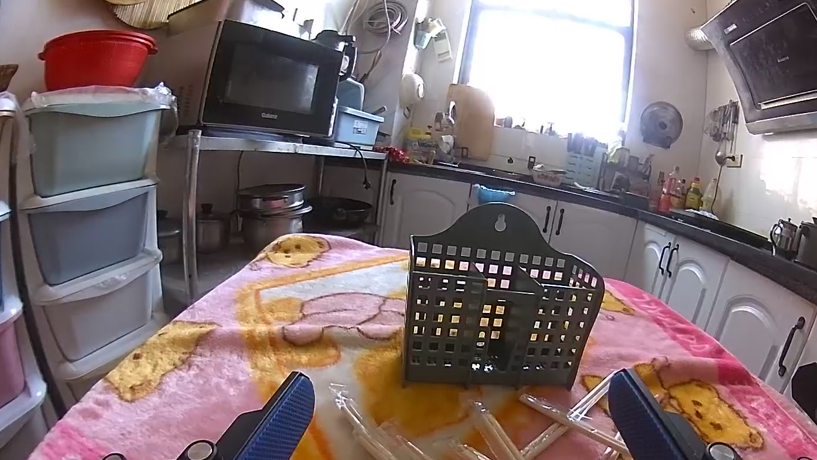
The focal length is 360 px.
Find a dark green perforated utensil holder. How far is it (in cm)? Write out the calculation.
Location: (501, 305)
Endpoints: (500, 384), (508, 205)
Apparent span = √((508 - 500)² + (384 - 205)²) = 179 px
Real span ≈ 17.3 cm
Distance from the camera = focal length · real span / apparent span = 360 · 17.3 / 179 = 34.8 cm
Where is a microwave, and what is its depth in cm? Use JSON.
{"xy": [269, 79], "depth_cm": 69.1}
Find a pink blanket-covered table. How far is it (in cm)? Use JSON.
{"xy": [164, 405], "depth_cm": 20.4}
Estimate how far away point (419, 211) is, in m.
1.715
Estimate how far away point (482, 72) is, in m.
2.083
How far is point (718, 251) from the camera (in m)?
0.835
